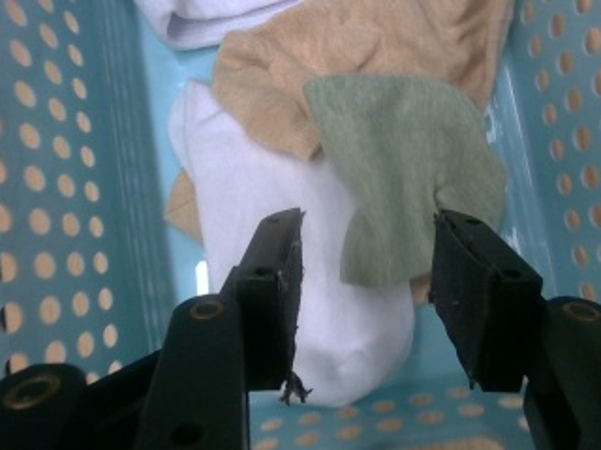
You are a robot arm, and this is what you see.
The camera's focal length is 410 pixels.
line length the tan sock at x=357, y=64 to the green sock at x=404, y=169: 5.4 centimeters.
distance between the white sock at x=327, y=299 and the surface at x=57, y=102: 12.9 centimeters.
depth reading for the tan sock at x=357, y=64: 17.5 centimeters.
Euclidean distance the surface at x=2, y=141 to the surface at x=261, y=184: 8.5 centimeters.
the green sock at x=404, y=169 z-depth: 15.4 centimeters.
